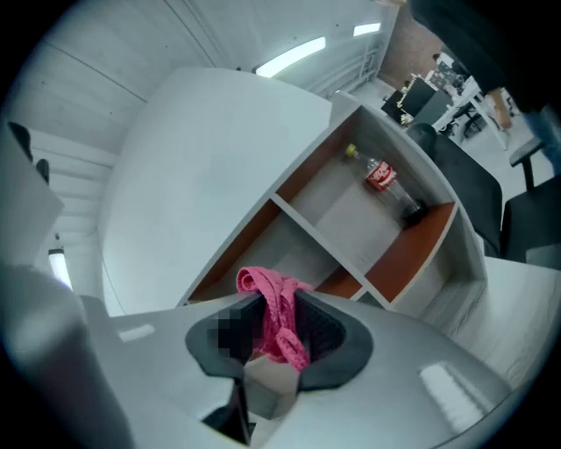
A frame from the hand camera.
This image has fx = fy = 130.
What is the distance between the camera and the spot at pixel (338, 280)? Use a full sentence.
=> The camera is separated from the spot at pixel (338, 280) by 0.261 m.
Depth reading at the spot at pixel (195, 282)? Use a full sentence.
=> The camera is separated from the spot at pixel (195, 282) by 0.241 m.
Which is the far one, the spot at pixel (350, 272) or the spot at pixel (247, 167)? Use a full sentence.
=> Of the spot at pixel (350, 272) and the spot at pixel (247, 167), the one with the larger depth is the spot at pixel (247, 167).
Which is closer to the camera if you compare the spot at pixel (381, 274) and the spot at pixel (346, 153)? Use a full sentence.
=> Of the spot at pixel (381, 274) and the spot at pixel (346, 153), the shallower in depth is the spot at pixel (381, 274).
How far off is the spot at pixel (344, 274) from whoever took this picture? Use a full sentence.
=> The spot at pixel (344, 274) appears at a camera distance of 0.262 m.
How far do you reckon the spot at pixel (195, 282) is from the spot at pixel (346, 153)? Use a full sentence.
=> The distance from the spot at pixel (195, 282) to the spot at pixel (346, 153) is 0.458 m.
